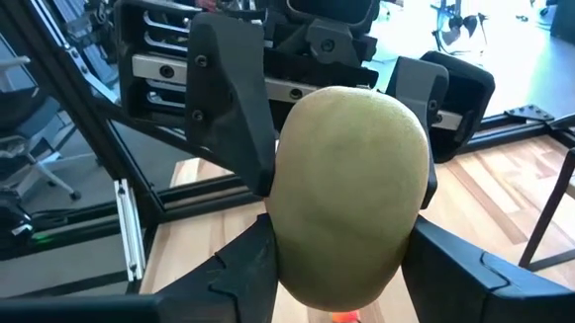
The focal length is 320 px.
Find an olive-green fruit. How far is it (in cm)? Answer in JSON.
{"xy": [343, 201], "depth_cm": 8.5}
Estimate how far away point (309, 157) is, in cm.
8.5
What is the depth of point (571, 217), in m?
0.442
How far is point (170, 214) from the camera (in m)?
0.554
